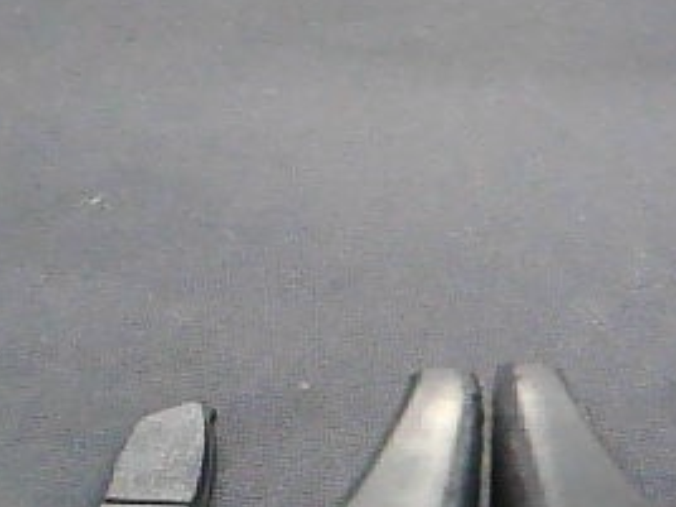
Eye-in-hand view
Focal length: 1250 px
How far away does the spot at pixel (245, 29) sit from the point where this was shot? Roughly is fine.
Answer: 77cm.
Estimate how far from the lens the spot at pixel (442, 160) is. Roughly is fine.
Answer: 63cm.
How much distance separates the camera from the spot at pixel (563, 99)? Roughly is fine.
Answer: 67cm.
